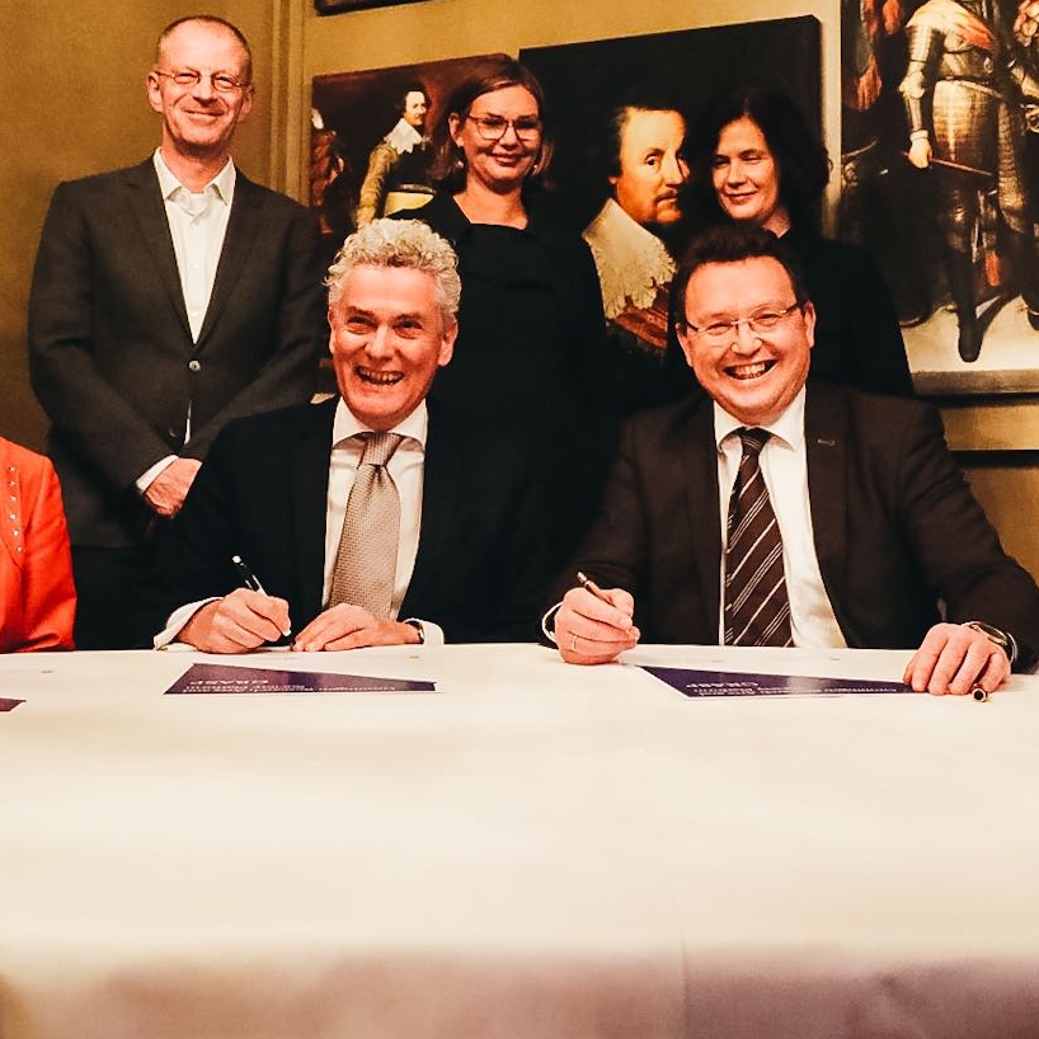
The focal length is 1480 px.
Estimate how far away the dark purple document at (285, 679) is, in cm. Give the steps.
Edges: (172, 682), (435, 682)
Actual span ~ 29.5 cm
Span in pixels = 435 - 172 = 263 px
Depth = focal length * actual span / span in pixels = 1480 * 29.5 / 263 = 166.0 cm
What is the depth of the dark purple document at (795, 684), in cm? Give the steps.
Edges: (647, 672), (912, 689)
Actual span ~ 29.6 cm
Span in pixels = sqrt((912 - 647)**2 + (689 - 672)**2) = 266 px
Depth = focal length * actual span / span in pixels = 1480 * 29.6 / 266 = 164.7 cm
